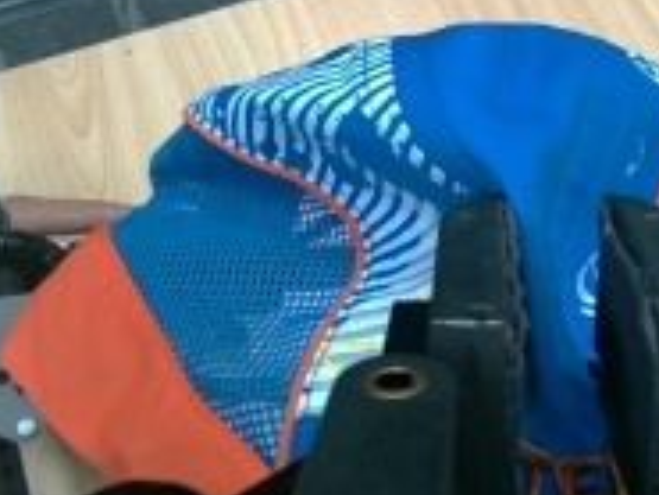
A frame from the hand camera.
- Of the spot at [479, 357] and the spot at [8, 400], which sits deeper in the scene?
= spot at [8, 400]
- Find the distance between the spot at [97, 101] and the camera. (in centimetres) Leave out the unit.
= 46.5
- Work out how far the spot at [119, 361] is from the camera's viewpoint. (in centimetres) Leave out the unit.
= 19.0
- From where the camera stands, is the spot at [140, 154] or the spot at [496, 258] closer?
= spot at [496, 258]
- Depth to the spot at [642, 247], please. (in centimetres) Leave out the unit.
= 8.4
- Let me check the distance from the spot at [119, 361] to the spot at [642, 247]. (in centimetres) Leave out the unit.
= 13.7
